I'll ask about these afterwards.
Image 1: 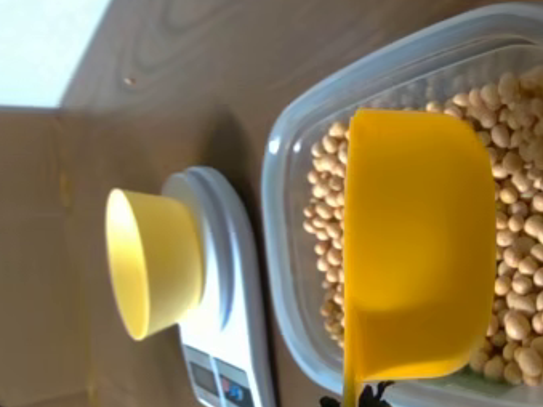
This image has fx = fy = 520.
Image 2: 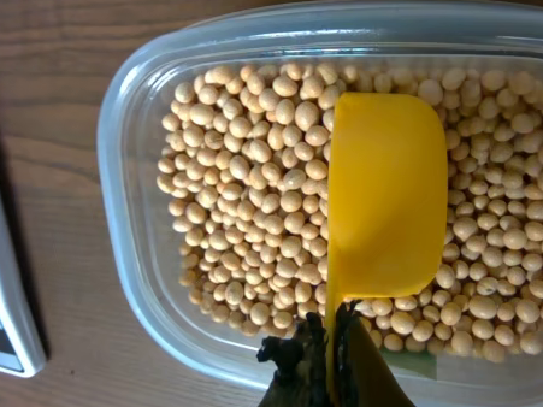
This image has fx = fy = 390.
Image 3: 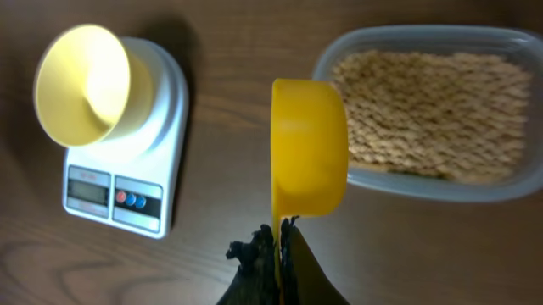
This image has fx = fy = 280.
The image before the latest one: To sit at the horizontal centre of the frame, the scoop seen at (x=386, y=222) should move left.
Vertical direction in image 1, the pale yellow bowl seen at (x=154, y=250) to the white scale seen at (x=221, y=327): down.
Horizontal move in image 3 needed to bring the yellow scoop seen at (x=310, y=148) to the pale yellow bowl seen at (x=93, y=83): left.
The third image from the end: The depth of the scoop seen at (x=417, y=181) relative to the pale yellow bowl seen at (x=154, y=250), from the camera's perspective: closer.
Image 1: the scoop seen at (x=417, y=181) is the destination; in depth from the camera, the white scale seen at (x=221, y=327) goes closer
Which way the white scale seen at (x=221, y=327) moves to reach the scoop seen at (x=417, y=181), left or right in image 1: right.
